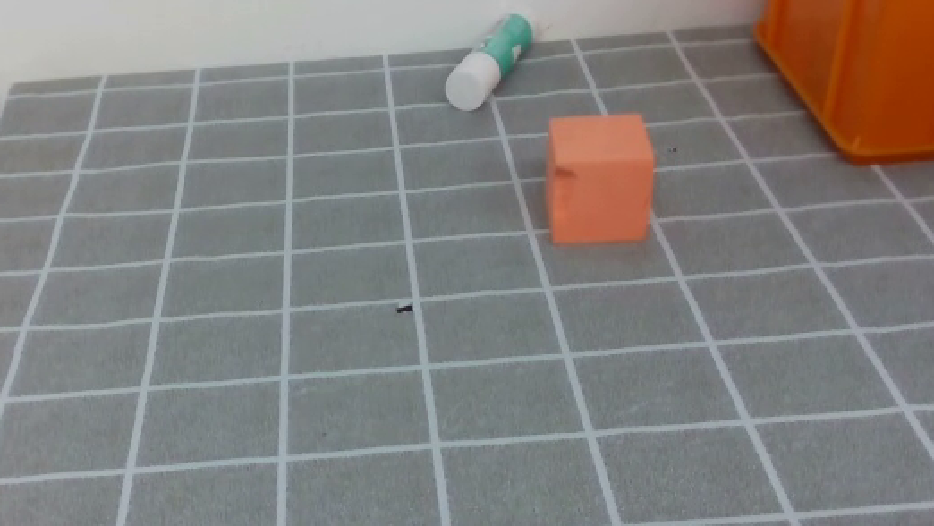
Is the breadth of the orange cube near (600,158) smaller than 2 centimeters?
[a] Yes [b] No
b
